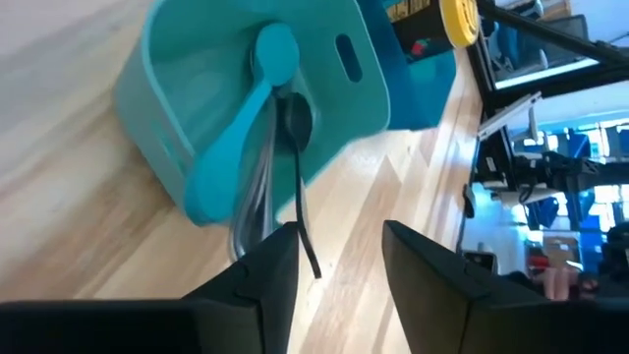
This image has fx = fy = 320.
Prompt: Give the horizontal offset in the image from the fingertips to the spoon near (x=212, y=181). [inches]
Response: left 1.7

